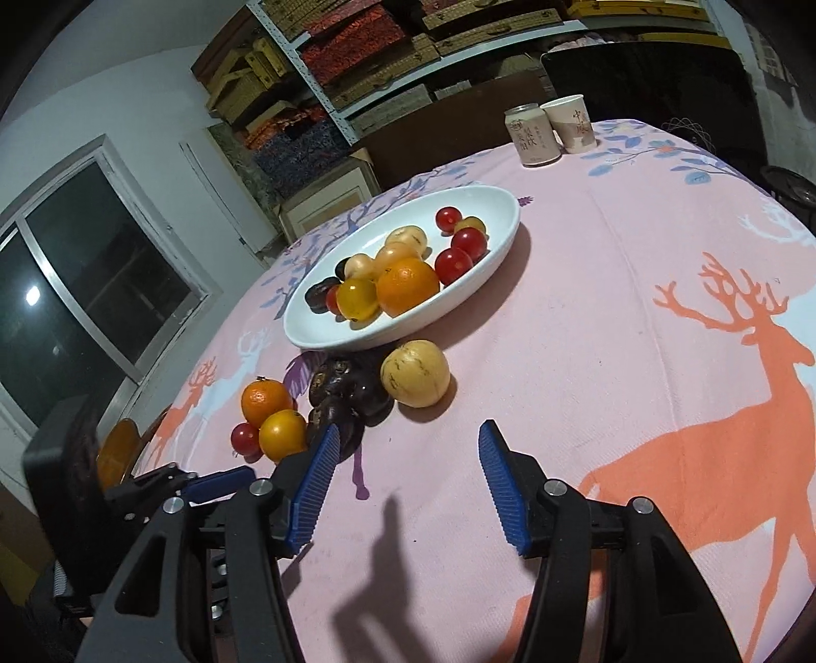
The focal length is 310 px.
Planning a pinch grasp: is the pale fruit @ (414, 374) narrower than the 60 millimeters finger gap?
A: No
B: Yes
B

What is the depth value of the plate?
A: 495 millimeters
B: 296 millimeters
B

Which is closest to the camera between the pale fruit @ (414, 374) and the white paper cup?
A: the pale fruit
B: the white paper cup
A

